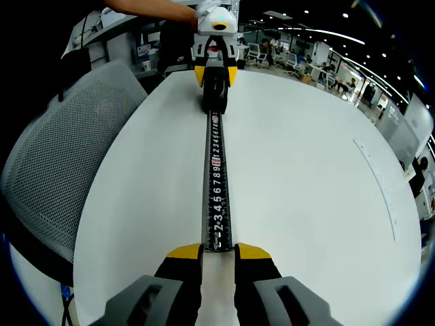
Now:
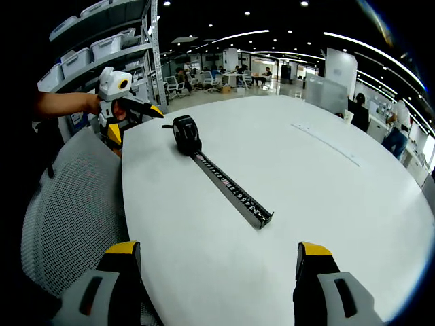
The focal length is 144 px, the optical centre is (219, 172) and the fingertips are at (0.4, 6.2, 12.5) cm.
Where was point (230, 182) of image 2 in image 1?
[221, 164]
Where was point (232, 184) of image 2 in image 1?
[221, 168]
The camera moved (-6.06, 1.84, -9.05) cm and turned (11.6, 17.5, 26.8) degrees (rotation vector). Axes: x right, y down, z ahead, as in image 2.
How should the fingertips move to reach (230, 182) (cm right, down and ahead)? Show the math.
Match in image 1: (221, 164)
Lens distortion: small
Without the rotation = (221, 164) rotated by (-11.6, -17.5, -26.8) degrees = (180, 203)
Parallax in x = 180 - 230 = -50 px
Pixels from centre = 180 - 219 = -39 px
Depth = (focal length × move right - pixels from centre × move ahead) / parallax = (144 × (-6.06) - (-39) × (-9.05)) / (-50) = (-872.64 - 352.95) / (-50) = -1225.59 / (-50) = 24.5 cm
Right of the camera ≈ 1.7 cm
Down from the camera ≈ 1.7 cm
Offset = (right, down, depth) - fingertips = (1.7, 1.7, 24.5) - (0.4, 6.2, 12.5) = (1.3, -4.5, 12.0) cm
Between the fingers? no
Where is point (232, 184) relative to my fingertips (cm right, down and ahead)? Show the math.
Match in image 1: (221, 168)
Lens distortion: small
Without the rotation = (221, 168) rotated by (-11.6, -17.5, -26.8) degrees = (182, 207)
Parallax in x = 182 - 232 = -50 px
Pixels from centre = 182 - 219 = -37 px
Depth = (focal length × move right - pixels from centre × move ahead) / parallax = (144 × (-6.06) - (-37) × (-9.05)) / (-50) = (-872.64 - 334.85) / (-50) = -1207.49 / (-50) = 24.1 cm
Right of the camera = (x - centre x) × depth / focal length = (232 - 219) × 24.1 / 144 = 2.2 cm
Down from the camera = (y - centre y) × depth / focal length = (184 - 172) × 24.1 / 144 = 2.0 cm
Offset = (right, down, depth) - fingertips = (2.2, 2.0, 24.1) - (0.4, 6.2, 12.5) = (1.8, -4.2, 11.6) cm
Between the fingers? no
